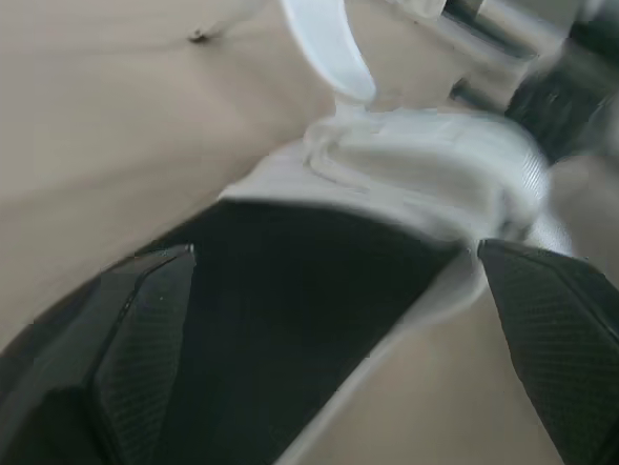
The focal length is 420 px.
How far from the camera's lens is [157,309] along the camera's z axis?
0.246 ft

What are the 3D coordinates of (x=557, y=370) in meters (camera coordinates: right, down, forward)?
(0.043, 0.024, 0.071)

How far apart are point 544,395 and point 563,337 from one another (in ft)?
0.04

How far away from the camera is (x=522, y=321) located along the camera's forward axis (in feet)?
0.27

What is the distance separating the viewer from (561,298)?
2.78 inches

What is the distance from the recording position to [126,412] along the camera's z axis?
0.201 feet

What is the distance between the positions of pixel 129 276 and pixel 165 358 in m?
0.02

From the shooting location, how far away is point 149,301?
0.235 ft

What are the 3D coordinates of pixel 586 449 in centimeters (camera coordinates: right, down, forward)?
(4.3, 3.4, 6.3)

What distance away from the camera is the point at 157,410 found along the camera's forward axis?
73 millimetres

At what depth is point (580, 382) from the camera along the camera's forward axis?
65 millimetres

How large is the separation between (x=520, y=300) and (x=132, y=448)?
7.6cm

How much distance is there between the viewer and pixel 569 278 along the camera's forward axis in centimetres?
7.1

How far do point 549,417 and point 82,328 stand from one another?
8.0 centimetres

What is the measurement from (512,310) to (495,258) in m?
0.01

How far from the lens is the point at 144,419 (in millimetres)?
67

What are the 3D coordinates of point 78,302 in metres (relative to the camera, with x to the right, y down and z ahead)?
(-0.038, 0.011, 0.066)
